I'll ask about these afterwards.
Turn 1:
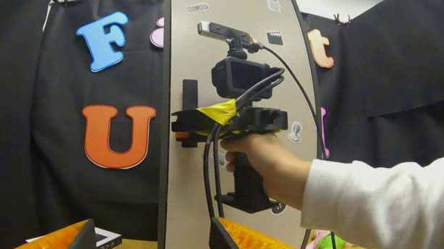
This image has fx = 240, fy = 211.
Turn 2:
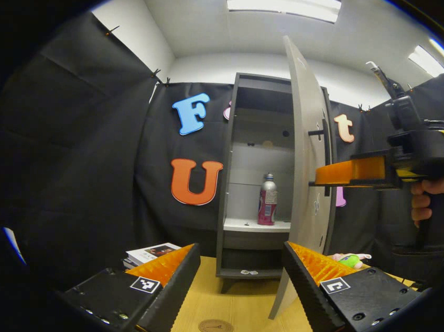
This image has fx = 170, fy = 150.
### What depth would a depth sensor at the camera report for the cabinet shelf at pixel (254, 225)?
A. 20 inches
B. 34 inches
A

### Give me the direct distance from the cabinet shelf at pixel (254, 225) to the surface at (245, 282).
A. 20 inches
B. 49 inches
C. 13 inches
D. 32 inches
C

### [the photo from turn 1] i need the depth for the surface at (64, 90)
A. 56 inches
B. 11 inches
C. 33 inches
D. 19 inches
C

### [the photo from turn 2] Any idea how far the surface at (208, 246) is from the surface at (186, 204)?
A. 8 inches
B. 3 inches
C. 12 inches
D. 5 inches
C

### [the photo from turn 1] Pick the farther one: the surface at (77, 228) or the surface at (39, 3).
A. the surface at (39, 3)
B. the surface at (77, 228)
A

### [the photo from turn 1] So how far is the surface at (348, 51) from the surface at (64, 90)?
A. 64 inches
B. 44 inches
A

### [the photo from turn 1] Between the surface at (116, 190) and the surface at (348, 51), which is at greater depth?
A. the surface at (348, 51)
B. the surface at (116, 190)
A

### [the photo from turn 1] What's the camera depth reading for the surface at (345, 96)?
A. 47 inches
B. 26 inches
A

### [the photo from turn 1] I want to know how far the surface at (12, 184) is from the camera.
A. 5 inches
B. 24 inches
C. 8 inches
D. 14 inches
B

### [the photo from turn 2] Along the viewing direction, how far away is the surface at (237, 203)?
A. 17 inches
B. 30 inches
B

